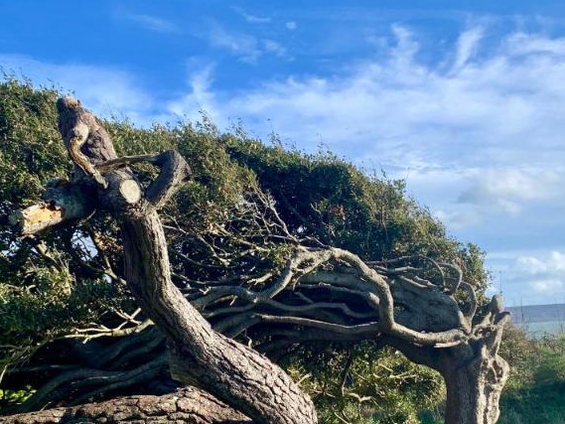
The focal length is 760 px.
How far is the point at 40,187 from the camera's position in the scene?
32.2 ft

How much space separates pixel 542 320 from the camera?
2880 cm

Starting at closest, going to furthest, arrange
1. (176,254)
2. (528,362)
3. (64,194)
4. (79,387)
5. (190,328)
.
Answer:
(64,194), (190,328), (79,387), (176,254), (528,362)

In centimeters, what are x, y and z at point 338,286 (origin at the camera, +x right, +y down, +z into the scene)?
(87, 117, 1175)

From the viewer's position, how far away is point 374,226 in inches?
535

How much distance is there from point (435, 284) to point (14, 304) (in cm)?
773

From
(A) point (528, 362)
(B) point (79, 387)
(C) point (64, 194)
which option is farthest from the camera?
(A) point (528, 362)

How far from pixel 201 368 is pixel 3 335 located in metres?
2.15

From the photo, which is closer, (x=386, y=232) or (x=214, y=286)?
(x=214, y=286)

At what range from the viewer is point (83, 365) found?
10385 millimetres

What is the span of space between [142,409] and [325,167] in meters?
6.18

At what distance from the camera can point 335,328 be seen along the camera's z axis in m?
11.1

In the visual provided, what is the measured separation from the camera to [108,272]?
10.4 m

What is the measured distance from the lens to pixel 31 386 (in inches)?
403

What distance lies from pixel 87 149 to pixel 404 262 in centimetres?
802

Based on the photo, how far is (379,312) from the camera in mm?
10692

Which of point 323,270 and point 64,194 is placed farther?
point 323,270

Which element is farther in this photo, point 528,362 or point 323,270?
point 528,362

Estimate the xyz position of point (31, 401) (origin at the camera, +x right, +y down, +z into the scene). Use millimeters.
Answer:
(-3144, 2384, 9465)

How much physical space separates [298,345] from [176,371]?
420 cm

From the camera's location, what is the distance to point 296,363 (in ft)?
42.5

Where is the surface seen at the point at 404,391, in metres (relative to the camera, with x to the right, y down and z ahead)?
(2.44, 3.59, 14.85)

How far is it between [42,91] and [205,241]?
3.43 meters
